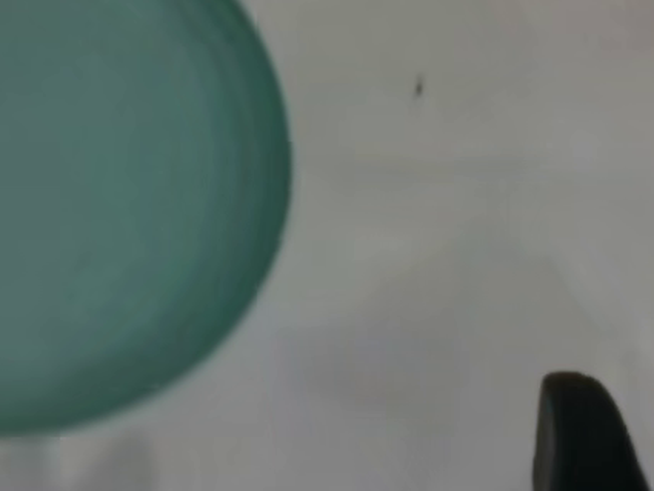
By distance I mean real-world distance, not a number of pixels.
As the crow flies, the spot at pixel x=607, y=160 to the spot at pixel x=319, y=291 is 171 mm.
The camera sees the spot at pixel x=314, y=54 at a depth of 397 mm.
Between the spot at pixel x=268, y=325 and the spot at pixel x=607, y=160, the one that comes first in depth is the spot at pixel x=268, y=325.
